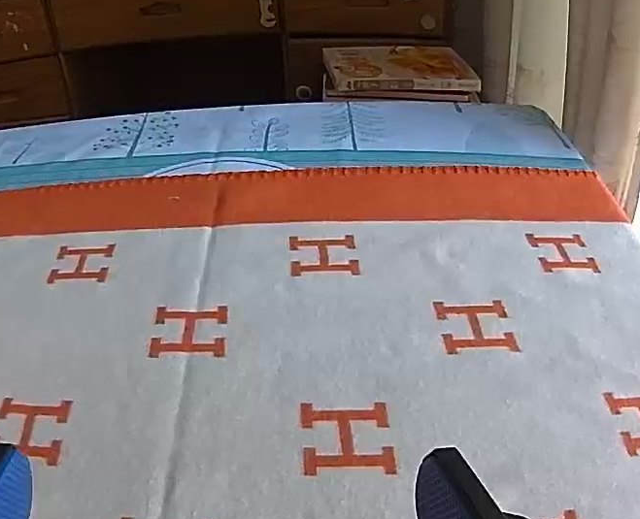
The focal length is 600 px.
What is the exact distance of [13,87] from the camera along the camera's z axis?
1.220 m

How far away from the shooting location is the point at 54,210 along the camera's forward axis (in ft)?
1.522

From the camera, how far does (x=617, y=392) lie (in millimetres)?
310

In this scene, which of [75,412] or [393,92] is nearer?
[75,412]

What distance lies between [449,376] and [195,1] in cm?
104.1

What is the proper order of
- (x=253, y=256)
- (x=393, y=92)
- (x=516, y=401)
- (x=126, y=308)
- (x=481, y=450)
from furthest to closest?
(x=393, y=92) → (x=253, y=256) → (x=126, y=308) → (x=516, y=401) → (x=481, y=450)

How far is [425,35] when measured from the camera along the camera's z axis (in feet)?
3.806

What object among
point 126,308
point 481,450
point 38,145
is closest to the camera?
point 481,450

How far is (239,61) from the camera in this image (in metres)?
1.239

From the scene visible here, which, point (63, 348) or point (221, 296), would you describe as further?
point (221, 296)

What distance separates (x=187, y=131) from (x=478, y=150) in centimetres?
27.9

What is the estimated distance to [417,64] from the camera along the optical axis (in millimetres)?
984

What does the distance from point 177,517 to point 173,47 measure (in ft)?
3.782

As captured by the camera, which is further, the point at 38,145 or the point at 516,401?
the point at 38,145

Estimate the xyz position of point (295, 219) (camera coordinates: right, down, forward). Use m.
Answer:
(-0.018, -0.029, 0.442)

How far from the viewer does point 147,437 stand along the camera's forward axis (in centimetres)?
29.1

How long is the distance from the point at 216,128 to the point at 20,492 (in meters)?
0.508

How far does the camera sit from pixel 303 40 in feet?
3.844

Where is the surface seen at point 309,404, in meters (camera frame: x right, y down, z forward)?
(-0.005, 0.076, 0.309)

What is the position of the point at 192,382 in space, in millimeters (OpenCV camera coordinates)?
(-70, 69, 320)

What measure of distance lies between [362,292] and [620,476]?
19.4 centimetres

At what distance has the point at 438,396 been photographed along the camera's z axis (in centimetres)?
31.2

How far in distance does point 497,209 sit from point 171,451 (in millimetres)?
305
